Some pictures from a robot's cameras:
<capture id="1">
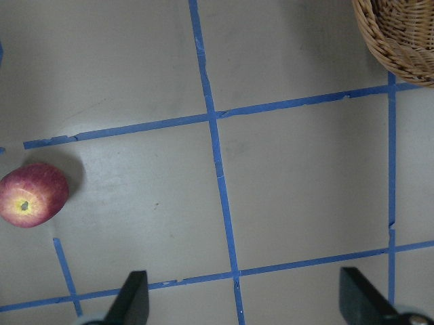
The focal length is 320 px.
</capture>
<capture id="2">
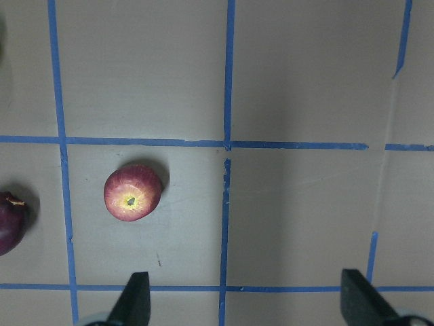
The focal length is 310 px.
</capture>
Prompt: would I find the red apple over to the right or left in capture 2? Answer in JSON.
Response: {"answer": "left"}

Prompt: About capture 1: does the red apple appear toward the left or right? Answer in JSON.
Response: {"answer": "left"}

